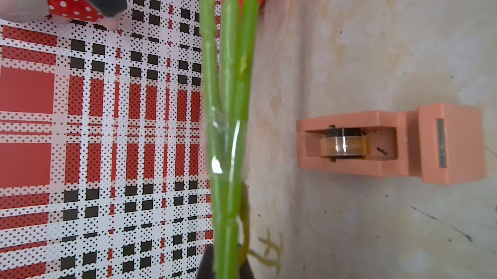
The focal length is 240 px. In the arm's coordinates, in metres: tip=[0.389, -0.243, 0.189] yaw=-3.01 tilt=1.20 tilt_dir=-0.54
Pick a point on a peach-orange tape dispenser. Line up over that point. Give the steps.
Peach-orange tape dispenser: pixel (427, 143)
Spot straight below the gripper: (441, 212)
Offset right in the picture ≈ 0.020 m (measured in the arm's xy plane; from this camera angle, the point appears left of the landing spot)
Offset up in the picture ≈ 0.046 m
Picture right, in the arm's axes = (cos(yaw), sin(yaw)) = (cos(-3.01), sin(-3.01)) = (-0.991, -0.131)
Picture up, in the arm's axes = (-sin(yaw), cos(yaw)) = (0.131, -0.991)
Move = offset right × picture right + offset up × picture up = 0.020 × (-0.991, -0.131) + 0.046 × (0.131, -0.991) = (-0.014, -0.048) m
Target = tip + move = (0.389, -0.243) + (-0.014, -0.048) = (0.375, -0.291) m
Length of the move = √((-0.014)² + (-0.048)²) = 0.050 m
Lined up before the move (within 0.02 m)? 0.050 ≥ 0.02, so no
